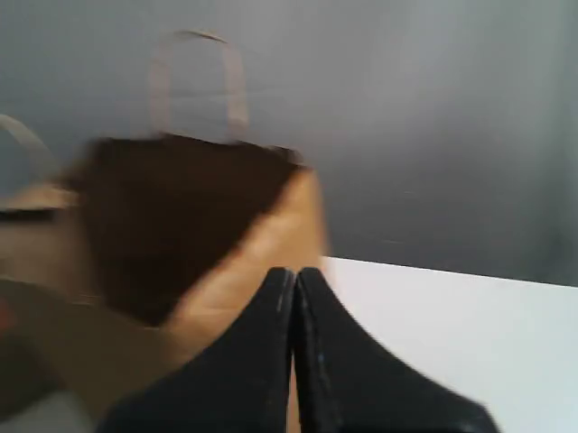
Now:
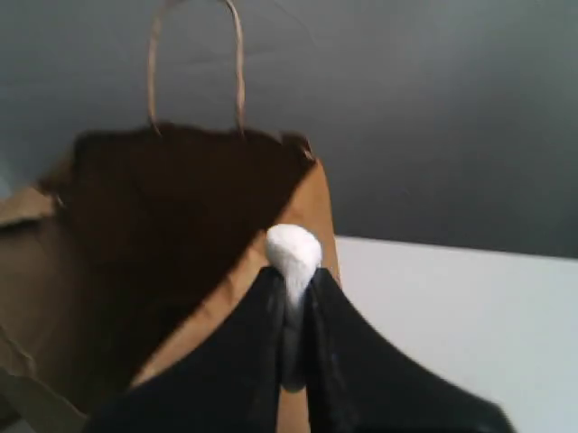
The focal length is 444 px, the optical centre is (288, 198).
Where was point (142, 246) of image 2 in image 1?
[136, 245]
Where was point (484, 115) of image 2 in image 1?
[442, 157]
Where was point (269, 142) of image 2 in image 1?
[262, 153]
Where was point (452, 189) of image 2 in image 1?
[413, 224]
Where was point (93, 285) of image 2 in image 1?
[88, 278]
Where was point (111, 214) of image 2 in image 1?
[114, 212]
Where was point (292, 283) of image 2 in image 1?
moved
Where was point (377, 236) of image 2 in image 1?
hidden
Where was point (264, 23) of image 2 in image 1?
[251, 64]
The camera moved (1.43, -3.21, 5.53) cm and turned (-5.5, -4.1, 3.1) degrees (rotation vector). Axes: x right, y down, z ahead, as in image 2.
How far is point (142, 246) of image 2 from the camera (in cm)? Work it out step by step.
Same point in image 1: (136, 245)
Lens distortion: small
Without the rotation = (136, 245) rotated by (5.5, 4.1, -3.1) degrees = (173, 209)
Disparity in y = 209 - 246 = -37 px
Pixels from centre = 209 - 198 = 11 px
Depth = (focal length * move down - pixels from centre * move ahead) / disparity = (444 * (-3.21) - 11 * 5.53) / (-37) = (-1425.24 - 60.83) / (-37) = -1486.07 / (-37) = 40.2 cm
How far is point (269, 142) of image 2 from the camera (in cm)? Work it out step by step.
Same point in image 1: (262, 153)
Lens distortion: small
Without the rotation = (262, 153) rotated by (5.5, 4.1, -3.1) degrees = (290, 110)
Disparity in y = 110 - 142 = -32 px
Pixels from centre = 110 - 198 = -88 px
Depth = (focal length * move down - pixels from centre * move ahead) / disparity = (444 * (-3.21) - (-88) * 5.53) / (-32) = (-1425.24 - (-486.64)) / (-32) = -938.6 / (-32) = 29.3 cm
